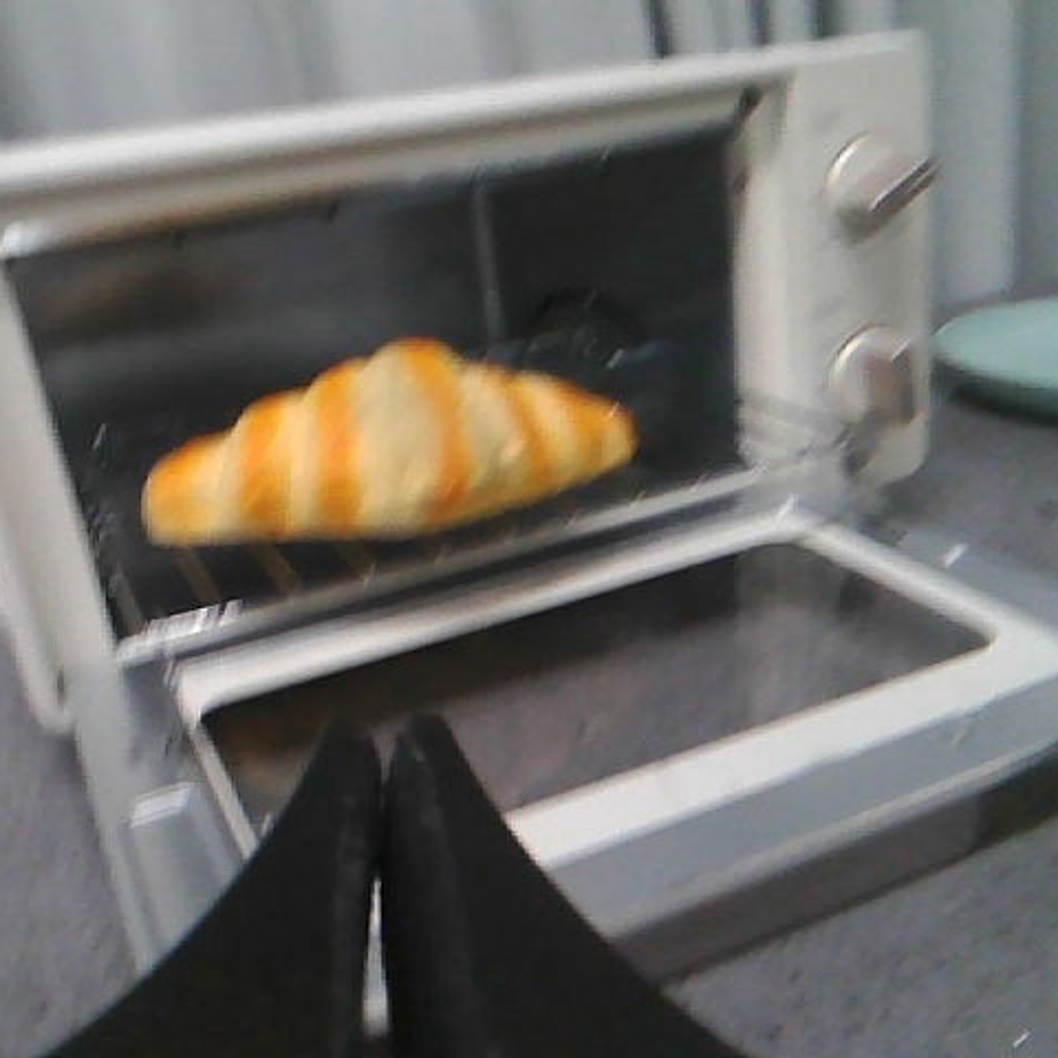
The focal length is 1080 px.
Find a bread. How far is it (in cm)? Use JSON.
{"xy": [413, 439], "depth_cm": 31.6}
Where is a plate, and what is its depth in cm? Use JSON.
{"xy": [1021, 353], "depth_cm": 61.2}
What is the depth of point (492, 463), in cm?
32.1
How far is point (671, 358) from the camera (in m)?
0.458
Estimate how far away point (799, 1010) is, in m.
0.241
